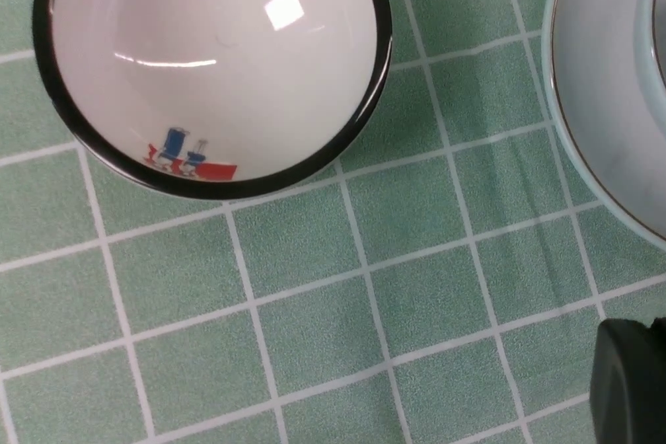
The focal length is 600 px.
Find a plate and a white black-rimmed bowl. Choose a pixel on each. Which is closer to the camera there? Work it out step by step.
Plate: pixel (603, 185), depth ≈ 24.7 cm
White black-rimmed bowl: pixel (205, 67), depth ≈ 22.3 cm
Compare the depths: 22.3 < 24.7
Answer: white black-rimmed bowl
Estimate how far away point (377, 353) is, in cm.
24.5
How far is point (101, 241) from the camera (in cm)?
23.4
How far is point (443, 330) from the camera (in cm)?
25.1
